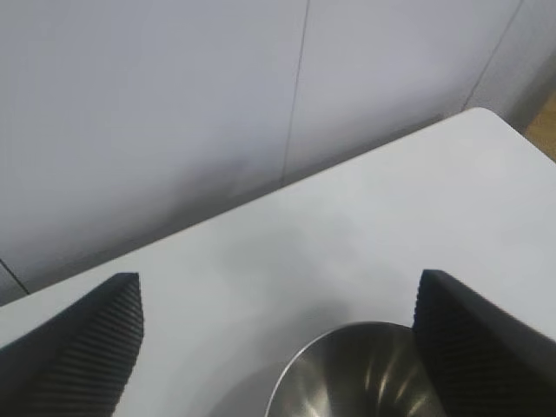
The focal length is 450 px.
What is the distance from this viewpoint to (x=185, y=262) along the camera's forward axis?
1.777 ft

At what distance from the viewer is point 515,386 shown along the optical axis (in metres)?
0.076

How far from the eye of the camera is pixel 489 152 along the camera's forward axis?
66.0cm

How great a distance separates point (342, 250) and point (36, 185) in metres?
0.350

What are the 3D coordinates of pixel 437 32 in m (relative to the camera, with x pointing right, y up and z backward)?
(0.210, 0.222, -0.609)

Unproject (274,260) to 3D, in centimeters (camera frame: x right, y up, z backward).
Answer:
(-1.1, -8.0, -54.9)

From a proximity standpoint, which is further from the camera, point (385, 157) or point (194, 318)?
point (385, 157)

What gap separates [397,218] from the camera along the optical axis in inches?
23.02

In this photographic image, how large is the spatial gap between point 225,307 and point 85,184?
0.206 metres

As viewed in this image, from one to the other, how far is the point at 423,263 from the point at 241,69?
31.3cm

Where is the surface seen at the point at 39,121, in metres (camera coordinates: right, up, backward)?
(-0.215, 0.065, -0.394)

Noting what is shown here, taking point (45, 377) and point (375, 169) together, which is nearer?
point (45, 377)

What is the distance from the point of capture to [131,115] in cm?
44.3

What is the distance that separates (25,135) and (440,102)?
0.642 m

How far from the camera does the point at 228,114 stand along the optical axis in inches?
20.33

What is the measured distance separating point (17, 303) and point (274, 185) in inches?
14.73

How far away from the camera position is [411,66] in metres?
0.642

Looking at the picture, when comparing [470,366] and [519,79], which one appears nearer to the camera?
[470,366]

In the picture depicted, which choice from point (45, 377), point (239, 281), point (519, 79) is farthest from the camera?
point (519, 79)

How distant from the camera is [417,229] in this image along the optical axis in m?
0.572

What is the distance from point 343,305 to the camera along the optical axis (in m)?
0.511

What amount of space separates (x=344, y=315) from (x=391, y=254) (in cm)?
10.1

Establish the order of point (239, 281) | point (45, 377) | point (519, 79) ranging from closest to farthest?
point (45, 377)
point (239, 281)
point (519, 79)
